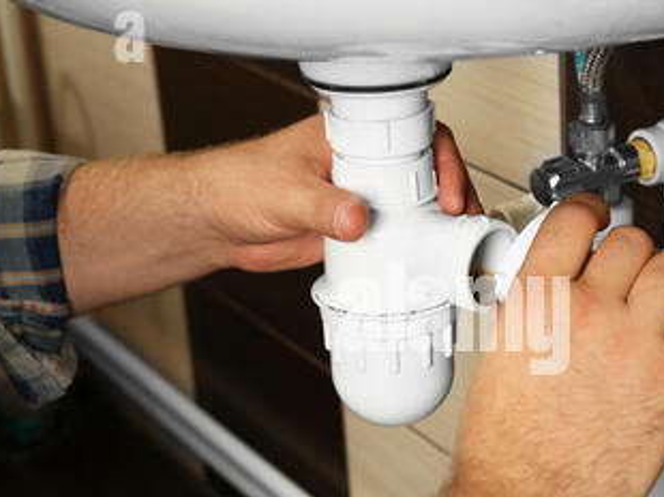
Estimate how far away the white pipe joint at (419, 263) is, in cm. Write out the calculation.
Edges: (397, 63), (412, 423)
True span ≈ 19.4 cm
Span in the image = sqrt((412 - 397)^2 + (423 - 63)^2) = 360 px
Focal length ≈ 1320 px
Depth = focal length * true span / span in the image = 1320 * 19.4 / 360 = 71.1 cm
